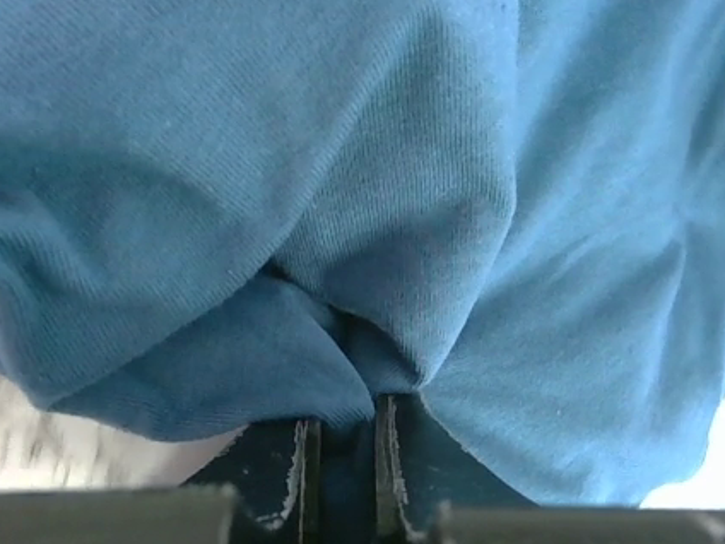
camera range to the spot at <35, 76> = 0.089 metres
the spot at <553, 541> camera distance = 0.032 metres
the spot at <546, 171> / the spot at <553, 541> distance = 0.140 metres
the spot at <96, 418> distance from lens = 0.114 metres
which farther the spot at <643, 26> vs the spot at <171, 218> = the spot at <643, 26>
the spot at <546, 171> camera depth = 0.162 metres
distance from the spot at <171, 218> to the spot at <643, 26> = 0.132 metres
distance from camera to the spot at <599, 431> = 0.195 metres
